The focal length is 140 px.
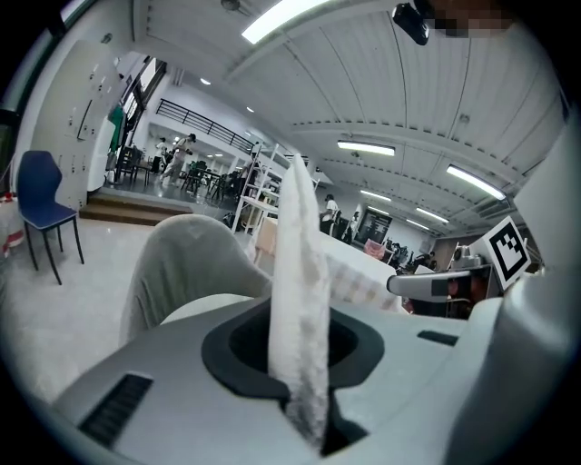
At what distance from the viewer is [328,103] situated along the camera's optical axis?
1.869 m

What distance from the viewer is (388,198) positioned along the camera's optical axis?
4.332 m

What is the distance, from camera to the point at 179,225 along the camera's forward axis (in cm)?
29.6

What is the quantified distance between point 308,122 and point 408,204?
444.1 centimetres

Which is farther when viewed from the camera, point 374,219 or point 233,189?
point 374,219

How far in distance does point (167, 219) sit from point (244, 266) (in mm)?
283

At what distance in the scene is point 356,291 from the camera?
472 millimetres

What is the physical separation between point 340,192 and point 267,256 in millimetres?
5048

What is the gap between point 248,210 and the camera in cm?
288.3

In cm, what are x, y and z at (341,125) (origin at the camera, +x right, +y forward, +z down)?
(105.6, 224.9, -206.5)

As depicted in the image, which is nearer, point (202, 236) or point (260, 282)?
point (202, 236)

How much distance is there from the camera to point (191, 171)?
10.289 feet

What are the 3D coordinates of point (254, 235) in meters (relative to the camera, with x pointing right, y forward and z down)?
(-0.218, 0.861, 0.040)

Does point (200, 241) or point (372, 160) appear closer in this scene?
point (200, 241)

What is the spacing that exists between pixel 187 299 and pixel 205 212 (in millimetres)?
2672

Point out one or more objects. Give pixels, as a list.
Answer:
- cushion (295, 264)

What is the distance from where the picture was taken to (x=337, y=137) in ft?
9.074

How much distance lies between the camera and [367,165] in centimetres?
353.5
